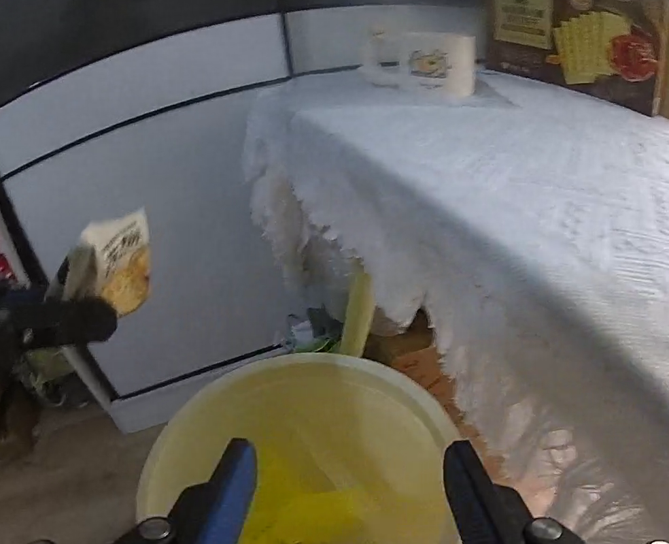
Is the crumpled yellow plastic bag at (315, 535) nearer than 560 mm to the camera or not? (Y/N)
Y
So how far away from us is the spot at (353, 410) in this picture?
318 mm
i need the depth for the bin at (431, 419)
269 mm
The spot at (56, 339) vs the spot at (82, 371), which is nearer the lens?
The spot at (56, 339)
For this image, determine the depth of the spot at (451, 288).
237 mm
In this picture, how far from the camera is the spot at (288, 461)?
351 mm
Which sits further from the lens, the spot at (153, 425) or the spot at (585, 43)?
The spot at (153, 425)
